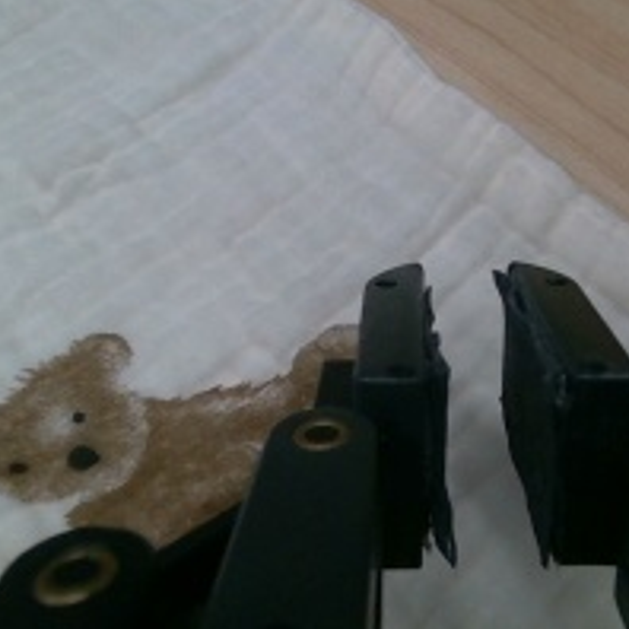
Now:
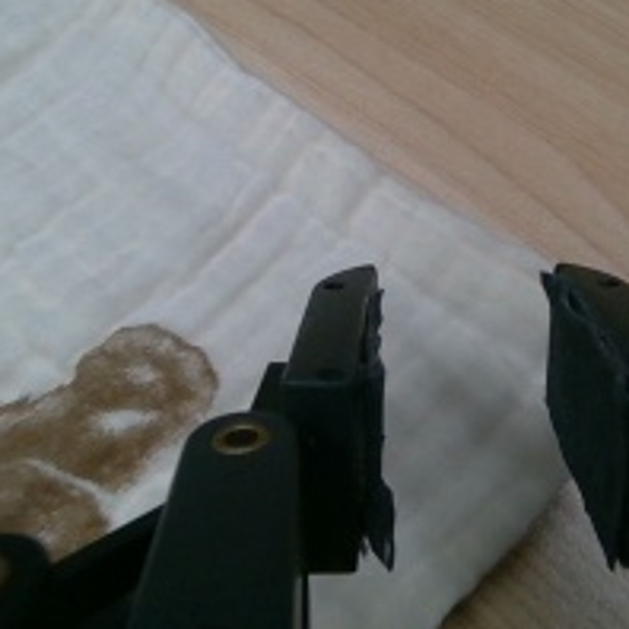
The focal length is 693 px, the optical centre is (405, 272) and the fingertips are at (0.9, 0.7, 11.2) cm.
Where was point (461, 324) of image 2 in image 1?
out of view
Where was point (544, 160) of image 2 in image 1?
out of view
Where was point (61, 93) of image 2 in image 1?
[270, 94]
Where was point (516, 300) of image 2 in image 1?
out of view
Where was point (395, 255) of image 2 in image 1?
[595, 274]
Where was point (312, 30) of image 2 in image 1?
[508, 41]
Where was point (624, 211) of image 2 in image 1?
out of view
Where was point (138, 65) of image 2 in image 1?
[341, 70]
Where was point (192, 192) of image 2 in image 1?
[396, 198]
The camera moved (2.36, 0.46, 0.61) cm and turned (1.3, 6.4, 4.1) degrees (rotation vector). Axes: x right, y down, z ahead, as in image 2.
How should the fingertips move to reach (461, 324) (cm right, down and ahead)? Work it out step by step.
In image 1: out of view, so can't triangulate
Estimated depth ≈ 12.7 cm
Right of the camera = (x − centre x) × depth / focal length = (461 − 405) × 12.7 / 693 = 1.0 cm
Down from the camera = (y − centre y) × depth / focal length = (324 − 272) × 12.7 / 693 = 1.0 cm
From the fingertips = (right, down, depth) − fingertips = (1.0, 1.0, 12.7) − (0.9, 0.7, 11.2) = (0.1, 0.3, 1.5) cm
Between the fingers? maybe
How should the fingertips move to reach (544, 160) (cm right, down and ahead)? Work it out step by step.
In image 1: out of view, so can't triangulate
Estimated depth ≈ 14.6 cm
Right of the camera = (x − centre x) × depth / focal length = (544 − 405) × 14.6 / 693 = 2.9 cm
Down from the camera = (y − centre y) × depth / focal length = (160 − 272) × 14.6 / 693 = -2.4 cm
From the fingertips = (right, down, depth) − fingertips = (2.9, -2.4, 14.6) − (0.9, 0.7, 11.2) = (2.0, -3.1, 3.4) cm
Between the fingers? no
